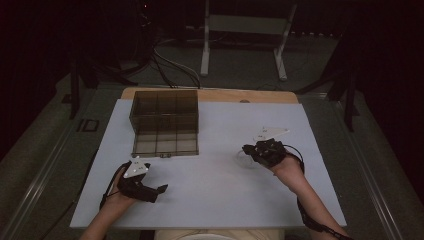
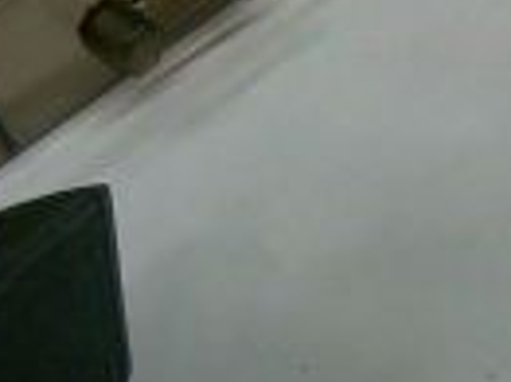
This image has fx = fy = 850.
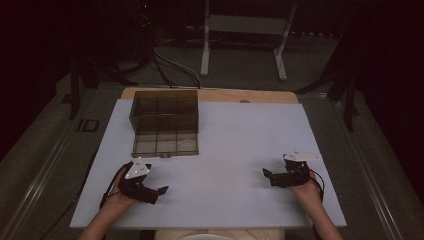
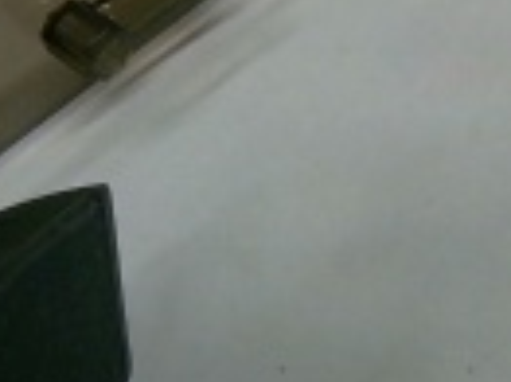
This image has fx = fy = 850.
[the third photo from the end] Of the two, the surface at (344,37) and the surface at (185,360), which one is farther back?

surface at (344,37)

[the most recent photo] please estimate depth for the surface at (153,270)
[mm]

140

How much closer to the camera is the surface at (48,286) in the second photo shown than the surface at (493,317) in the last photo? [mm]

53

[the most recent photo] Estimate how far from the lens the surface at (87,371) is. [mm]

82

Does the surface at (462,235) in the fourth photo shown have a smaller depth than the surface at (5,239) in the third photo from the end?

no

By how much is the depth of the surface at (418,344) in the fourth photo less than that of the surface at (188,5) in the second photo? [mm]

27

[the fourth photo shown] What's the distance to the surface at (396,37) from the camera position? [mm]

159

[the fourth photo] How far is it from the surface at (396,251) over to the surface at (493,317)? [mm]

19

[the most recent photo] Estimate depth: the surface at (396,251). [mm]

135

